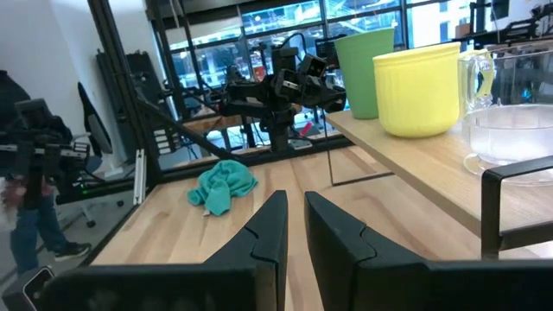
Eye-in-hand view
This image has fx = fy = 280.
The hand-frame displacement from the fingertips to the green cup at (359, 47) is 107 mm to the right, 61 mm up and 325 mm forward.
